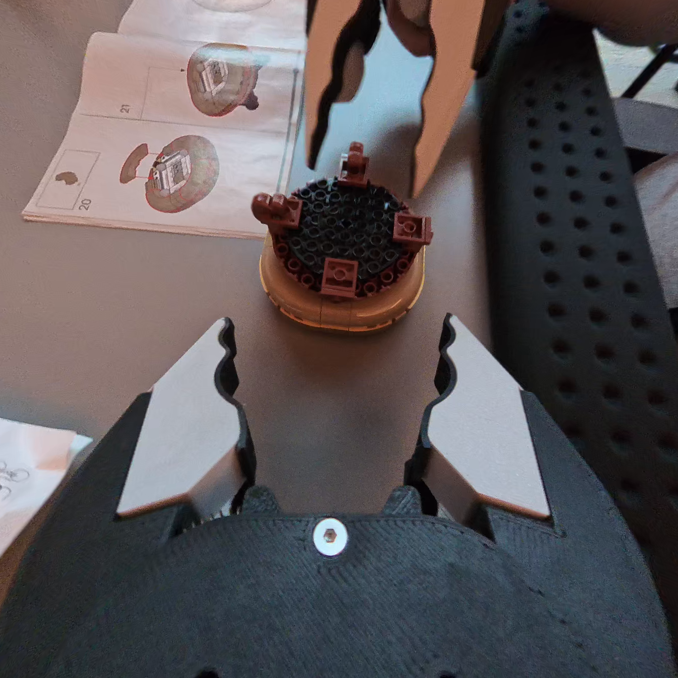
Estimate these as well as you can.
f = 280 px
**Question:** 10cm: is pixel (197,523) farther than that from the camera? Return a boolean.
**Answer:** false

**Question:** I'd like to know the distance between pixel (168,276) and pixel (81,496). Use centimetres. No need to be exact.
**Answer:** 16

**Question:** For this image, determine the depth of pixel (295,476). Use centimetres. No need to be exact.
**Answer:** 15

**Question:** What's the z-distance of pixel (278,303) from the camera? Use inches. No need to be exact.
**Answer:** 6

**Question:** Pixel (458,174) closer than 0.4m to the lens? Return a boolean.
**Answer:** true

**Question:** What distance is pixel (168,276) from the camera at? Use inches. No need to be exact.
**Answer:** 7

